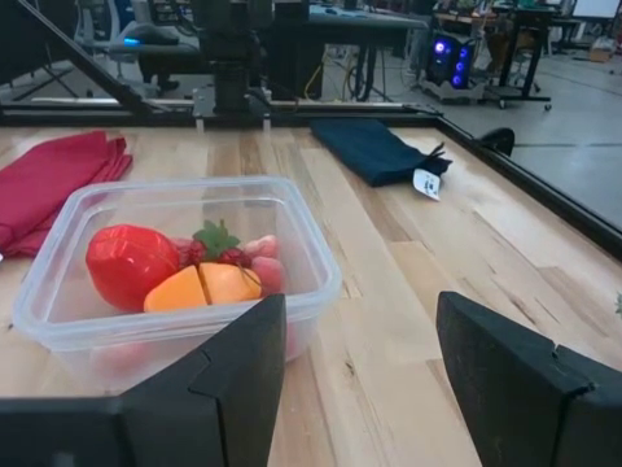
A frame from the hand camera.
Is the surface at (357, 29) further back in the scene than the surface at (258, 186)?
=> yes
How far is the surface at (610, 119) from me, looking through this camera?
=> 156.6 inches
How far away does the surface at (586, 289) sit from the point where this was shot?
=> 14.2 inches
